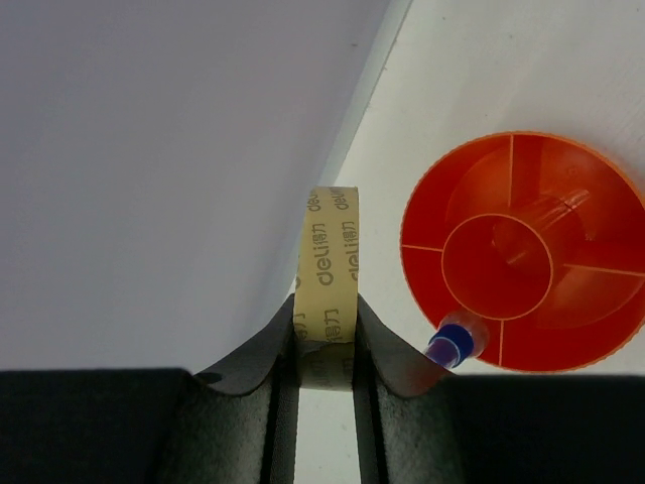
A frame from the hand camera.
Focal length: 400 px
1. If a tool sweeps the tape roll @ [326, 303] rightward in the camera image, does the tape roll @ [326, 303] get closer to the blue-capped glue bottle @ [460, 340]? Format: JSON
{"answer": "yes"}
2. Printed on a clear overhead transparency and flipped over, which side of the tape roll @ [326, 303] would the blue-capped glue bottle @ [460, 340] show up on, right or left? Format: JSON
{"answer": "left"}
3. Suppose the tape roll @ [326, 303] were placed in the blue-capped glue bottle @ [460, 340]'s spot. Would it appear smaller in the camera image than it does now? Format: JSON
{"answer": "yes"}
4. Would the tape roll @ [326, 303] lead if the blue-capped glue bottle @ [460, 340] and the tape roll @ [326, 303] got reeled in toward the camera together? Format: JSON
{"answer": "yes"}
